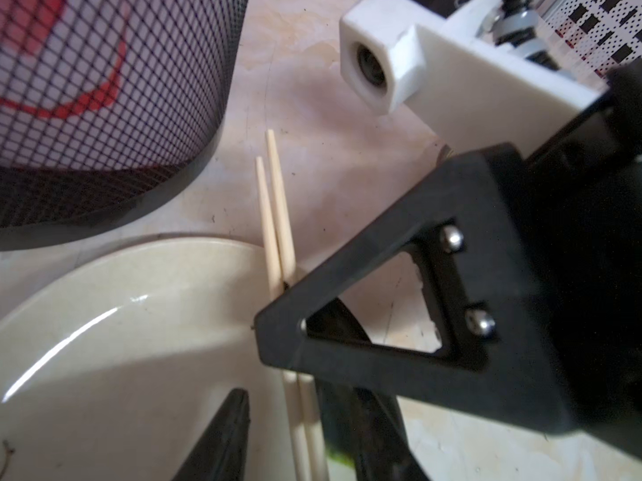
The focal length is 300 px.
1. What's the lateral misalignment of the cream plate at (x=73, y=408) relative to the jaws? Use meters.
Left by 0.074 meters.
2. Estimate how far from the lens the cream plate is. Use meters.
0.098 meters.
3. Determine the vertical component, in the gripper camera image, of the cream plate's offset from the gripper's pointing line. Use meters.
Down by 0.004 meters.
